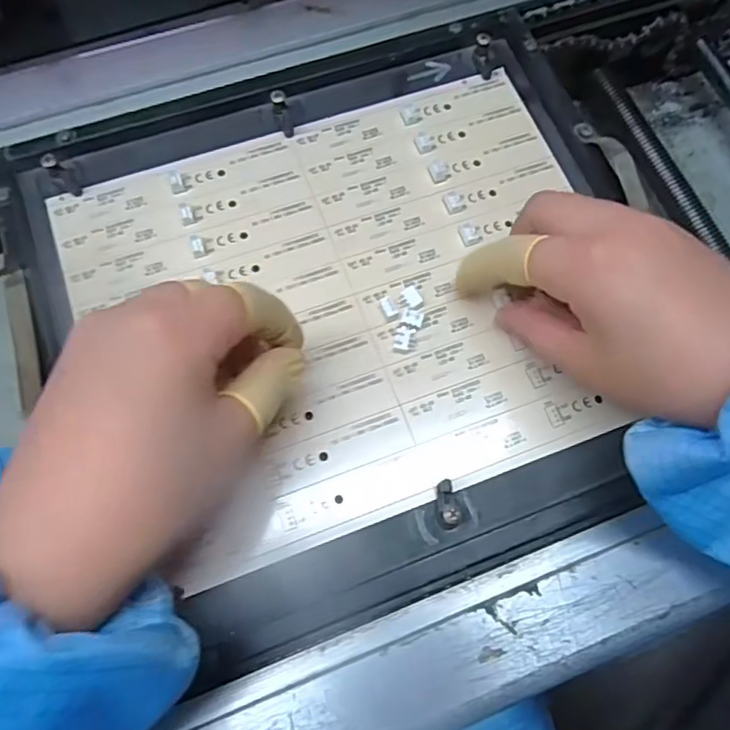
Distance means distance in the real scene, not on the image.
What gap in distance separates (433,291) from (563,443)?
94 mm

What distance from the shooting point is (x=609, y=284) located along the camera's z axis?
0.21 m

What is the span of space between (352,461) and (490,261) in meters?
0.11

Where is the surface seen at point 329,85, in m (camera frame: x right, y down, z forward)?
(-0.020, -0.153, 0.326)

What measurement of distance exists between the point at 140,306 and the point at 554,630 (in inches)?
7.79

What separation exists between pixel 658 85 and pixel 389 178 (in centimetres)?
29.5

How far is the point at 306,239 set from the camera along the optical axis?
30.2 centimetres

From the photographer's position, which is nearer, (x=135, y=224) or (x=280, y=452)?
(x=280, y=452)

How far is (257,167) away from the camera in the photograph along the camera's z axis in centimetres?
31.5

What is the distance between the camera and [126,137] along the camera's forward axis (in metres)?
0.31

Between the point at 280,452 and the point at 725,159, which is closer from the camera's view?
the point at 280,452

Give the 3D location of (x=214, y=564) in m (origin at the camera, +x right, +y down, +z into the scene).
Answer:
(-0.062, 0.082, 0.244)

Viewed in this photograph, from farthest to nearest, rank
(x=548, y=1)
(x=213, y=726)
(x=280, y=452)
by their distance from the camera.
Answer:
(x=548, y=1)
(x=280, y=452)
(x=213, y=726)

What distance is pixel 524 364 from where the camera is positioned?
0.28 m

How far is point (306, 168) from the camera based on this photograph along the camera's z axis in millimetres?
315

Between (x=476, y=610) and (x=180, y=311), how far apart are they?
0.540 ft

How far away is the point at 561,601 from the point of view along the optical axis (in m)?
0.24

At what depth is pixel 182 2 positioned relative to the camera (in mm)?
345

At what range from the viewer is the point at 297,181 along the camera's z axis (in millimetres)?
312

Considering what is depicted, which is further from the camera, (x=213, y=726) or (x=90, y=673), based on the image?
(x=213, y=726)

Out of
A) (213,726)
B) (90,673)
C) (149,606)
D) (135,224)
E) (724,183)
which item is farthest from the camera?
(724,183)

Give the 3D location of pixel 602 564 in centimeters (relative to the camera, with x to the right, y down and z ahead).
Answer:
(9.9, 8.3, 24.7)

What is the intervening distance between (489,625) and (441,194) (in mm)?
207
